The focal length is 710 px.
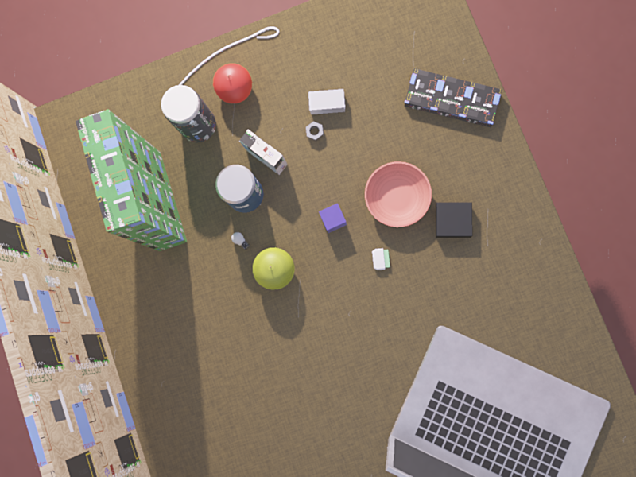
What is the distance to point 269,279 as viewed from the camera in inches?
52.22

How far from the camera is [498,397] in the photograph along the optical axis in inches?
51.96

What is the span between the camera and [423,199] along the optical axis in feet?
4.516

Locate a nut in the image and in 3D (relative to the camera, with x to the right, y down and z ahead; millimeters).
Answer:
[318, 135], at (1, -206, 1408)

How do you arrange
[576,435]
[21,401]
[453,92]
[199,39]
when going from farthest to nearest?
[199,39] > [453,92] > [576,435] > [21,401]

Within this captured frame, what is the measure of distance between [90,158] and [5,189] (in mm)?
176

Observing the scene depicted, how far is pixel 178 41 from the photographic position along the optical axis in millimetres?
2356

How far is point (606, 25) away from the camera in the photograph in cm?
224.3

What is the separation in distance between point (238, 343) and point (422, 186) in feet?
1.552

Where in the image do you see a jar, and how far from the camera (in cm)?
(188, 114), 130.4 cm

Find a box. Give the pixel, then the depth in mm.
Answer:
[454, 219], 1354 mm

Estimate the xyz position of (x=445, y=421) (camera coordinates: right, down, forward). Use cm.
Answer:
(23.9, 34.3, 132.1)

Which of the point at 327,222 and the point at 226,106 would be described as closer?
the point at 327,222

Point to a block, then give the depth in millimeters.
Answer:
(327,102), 1403 millimeters

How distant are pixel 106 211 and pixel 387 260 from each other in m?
0.538

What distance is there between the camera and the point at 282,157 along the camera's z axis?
136.0 cm

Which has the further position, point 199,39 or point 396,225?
point 199,39

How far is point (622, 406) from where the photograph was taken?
1311 mm

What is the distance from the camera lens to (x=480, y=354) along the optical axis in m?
1.332

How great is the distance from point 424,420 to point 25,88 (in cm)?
180.2

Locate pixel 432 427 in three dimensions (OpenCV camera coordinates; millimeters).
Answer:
(214, 354, 1322)
